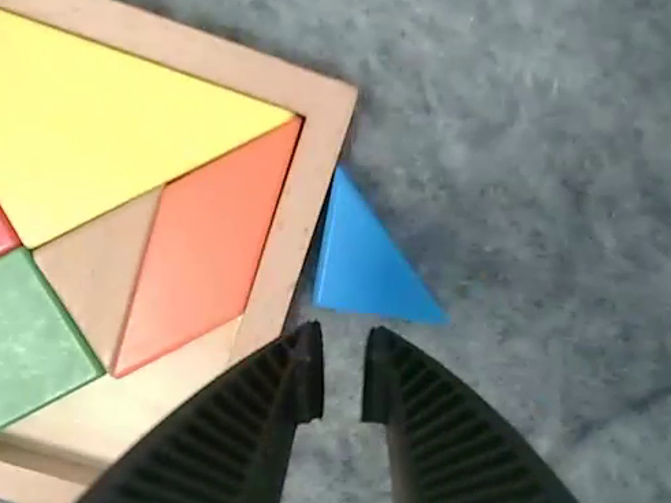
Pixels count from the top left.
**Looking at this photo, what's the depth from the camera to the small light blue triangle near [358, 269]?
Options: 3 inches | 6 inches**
6 inches

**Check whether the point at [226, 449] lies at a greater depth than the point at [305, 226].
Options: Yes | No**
No

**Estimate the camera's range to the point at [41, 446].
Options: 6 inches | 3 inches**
6 inches

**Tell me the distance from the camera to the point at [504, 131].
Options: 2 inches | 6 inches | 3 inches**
6 inches

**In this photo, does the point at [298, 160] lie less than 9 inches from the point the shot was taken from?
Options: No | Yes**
Yes

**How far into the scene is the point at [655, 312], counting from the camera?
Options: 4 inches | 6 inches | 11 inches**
6 inches

